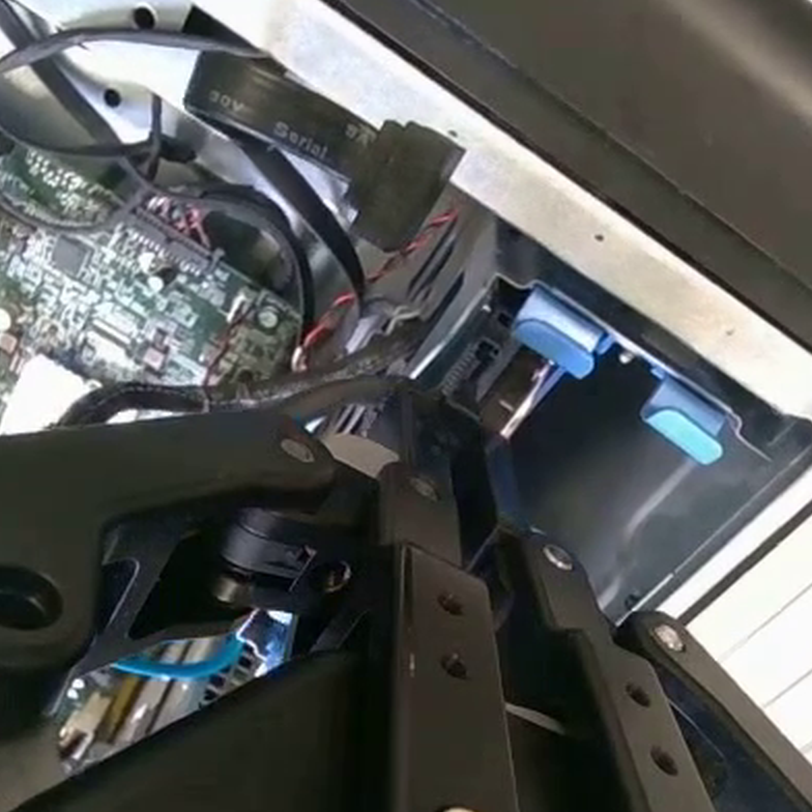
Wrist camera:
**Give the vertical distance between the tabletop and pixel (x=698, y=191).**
Its height is 0.160 metres.

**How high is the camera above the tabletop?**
The camera is at 0.291 metres.

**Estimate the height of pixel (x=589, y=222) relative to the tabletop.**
It's 0.159 metres up.

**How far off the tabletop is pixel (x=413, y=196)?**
Its height is 0.192 metres.

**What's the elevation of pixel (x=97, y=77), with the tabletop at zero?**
Its height is 0.000 metres.

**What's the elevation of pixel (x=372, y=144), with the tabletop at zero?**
Its height is 0.189 metres.

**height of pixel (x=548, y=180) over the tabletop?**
Its height is 0.159 metres.

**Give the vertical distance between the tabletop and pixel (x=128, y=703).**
Its height is 0.033 metres.

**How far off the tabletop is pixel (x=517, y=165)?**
Its height is 0.159 metres.

